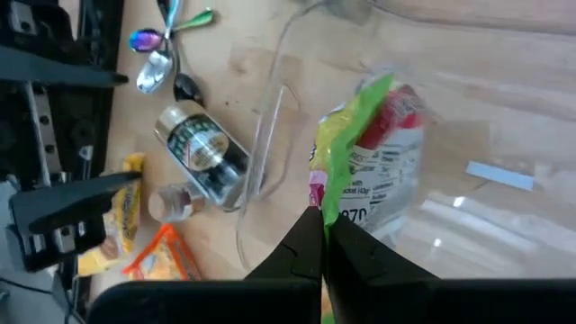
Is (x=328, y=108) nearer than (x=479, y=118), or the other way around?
(x=479, y=118)

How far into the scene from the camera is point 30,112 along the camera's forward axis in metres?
0.193

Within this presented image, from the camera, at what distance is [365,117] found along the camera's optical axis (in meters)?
0.100

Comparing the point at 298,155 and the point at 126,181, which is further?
the point at 298,155

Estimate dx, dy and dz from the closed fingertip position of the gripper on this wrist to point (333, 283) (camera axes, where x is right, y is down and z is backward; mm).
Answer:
(3, 15, 25)

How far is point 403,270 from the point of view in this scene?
0.061 m

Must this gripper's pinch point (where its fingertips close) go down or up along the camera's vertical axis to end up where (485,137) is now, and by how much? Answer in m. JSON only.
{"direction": "up", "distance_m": 0.038}

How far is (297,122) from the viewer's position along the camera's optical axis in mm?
275

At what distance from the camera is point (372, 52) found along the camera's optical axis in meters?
0.236

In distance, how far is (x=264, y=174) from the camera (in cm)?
29.9

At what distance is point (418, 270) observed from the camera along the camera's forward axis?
2.40 inches

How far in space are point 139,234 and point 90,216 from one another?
0.676ft

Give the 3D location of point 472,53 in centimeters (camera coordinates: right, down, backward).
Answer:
(12.8, -7.8, -20.2)

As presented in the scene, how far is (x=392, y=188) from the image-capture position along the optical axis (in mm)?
135

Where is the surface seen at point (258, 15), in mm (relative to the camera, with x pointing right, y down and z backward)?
(-31, -147, -286)

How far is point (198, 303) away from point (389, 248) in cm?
5.0

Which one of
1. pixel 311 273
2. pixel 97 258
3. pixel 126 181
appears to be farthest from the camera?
pixel 97 258

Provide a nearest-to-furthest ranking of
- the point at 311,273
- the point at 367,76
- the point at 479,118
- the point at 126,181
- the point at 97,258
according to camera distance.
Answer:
1. the point at 311,273
2. the point at 126,181
3. the point at 479,118
4. the point at 367,76
5. the point at 97,258

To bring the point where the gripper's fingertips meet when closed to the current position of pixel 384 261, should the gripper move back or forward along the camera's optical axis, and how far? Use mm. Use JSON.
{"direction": "back", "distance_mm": 45}

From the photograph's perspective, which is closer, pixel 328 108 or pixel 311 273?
pixel 311 273

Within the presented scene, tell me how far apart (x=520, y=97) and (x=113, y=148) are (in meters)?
0.473

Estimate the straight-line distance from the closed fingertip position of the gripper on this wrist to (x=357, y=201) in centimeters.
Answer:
1.7

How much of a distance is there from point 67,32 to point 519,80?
1.061ft

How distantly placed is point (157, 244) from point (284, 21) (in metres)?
0.290

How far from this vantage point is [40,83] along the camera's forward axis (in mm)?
177

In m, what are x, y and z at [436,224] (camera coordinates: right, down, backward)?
(0.112, 0.046, -0.223)

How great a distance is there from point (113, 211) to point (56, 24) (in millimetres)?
210
